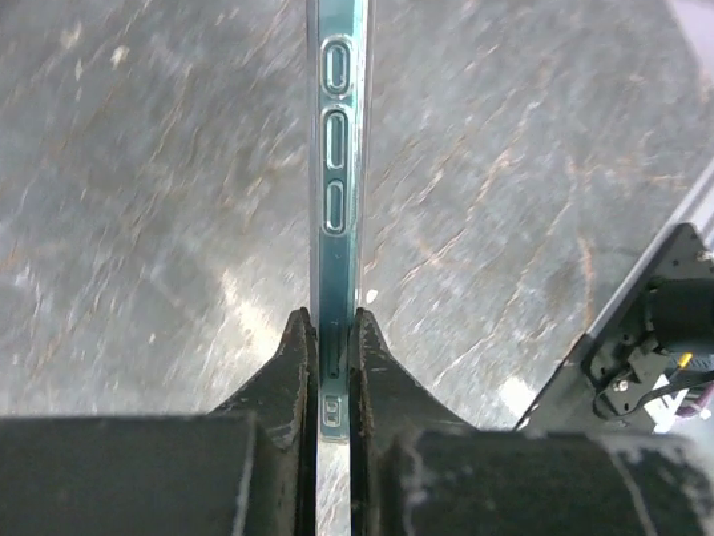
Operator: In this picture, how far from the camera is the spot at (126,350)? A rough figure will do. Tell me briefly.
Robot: Estimated at 27 centimeters.
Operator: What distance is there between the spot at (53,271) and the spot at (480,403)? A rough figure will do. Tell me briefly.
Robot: Just about 28 centimeters.
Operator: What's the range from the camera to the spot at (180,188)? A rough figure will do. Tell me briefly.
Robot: Around 29 centimeters.
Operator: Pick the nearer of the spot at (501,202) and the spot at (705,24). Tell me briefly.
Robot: The spot at (501,202), I think.
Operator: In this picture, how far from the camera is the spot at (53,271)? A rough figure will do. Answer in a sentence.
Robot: I'd estimate 26 centimeters.
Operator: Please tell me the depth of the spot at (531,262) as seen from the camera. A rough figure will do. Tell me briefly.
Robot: Roughly 41 centimeters from the viewpoint.
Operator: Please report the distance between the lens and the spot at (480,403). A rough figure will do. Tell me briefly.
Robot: Around 37 centimeters.
